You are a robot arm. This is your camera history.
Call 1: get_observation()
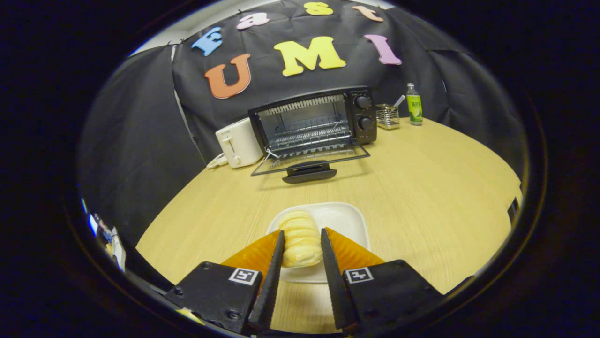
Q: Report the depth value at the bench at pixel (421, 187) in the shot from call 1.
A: 0.207 m.
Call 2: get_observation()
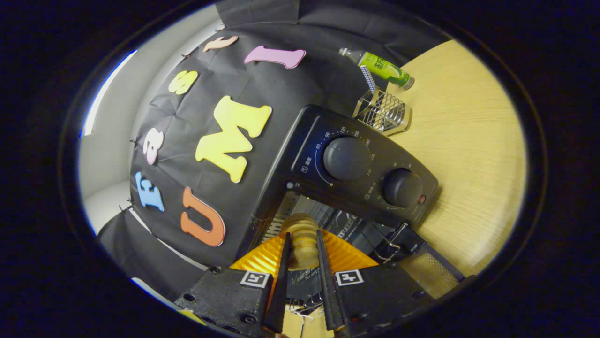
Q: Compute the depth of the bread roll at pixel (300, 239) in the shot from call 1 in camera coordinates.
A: 0.128 m.
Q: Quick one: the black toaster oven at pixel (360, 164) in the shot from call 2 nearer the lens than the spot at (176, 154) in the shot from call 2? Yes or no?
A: Yes.
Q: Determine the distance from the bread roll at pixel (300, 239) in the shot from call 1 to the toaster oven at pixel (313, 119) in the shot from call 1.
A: 0.532 m.
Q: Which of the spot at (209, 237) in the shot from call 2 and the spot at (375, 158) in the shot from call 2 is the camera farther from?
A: The spot at (209, 237) in the shot from call 2.
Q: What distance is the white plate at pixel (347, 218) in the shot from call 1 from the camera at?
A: 0.207 m.
